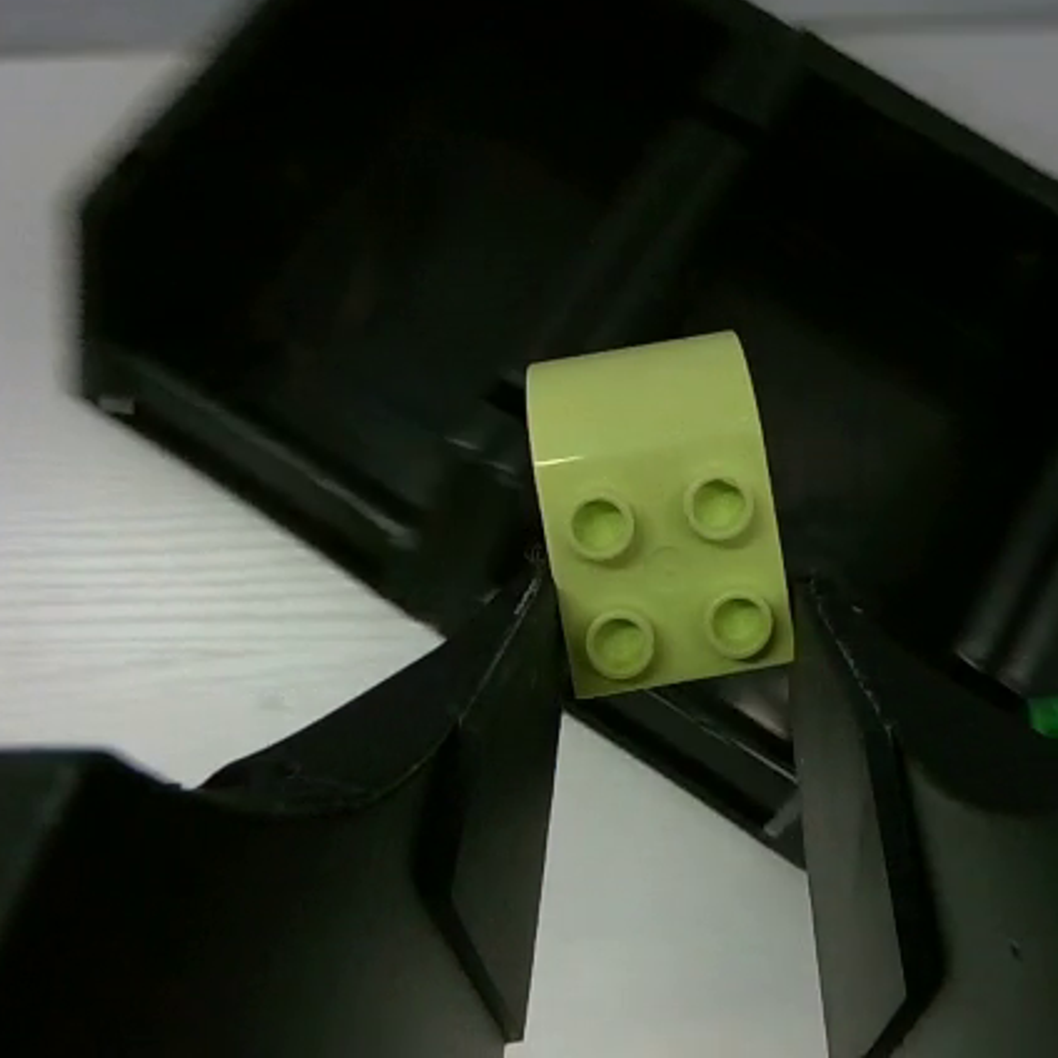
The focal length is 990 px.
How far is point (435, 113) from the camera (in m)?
0.326
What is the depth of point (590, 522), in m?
0.131
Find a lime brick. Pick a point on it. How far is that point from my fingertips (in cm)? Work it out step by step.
Where the fingertips would meet: at (675, 593), depth: about 14.9 cm
Lime brick: at (650, 515), depth: about 13.0 cm
Forward = object depth - fingertip depth = 13.0 - 14.9 = -1.9 cm
Right of the fingertips: about -0.3 cm
Down from the fingertips: about -1.3 cm
Straight-line distance = sqrt(forward^2 + right^2 + down^2) = sqrt((-1.9)^2 + (-0.3)^2 + (-1.3)^2) = 2.3 cm
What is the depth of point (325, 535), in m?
0.259
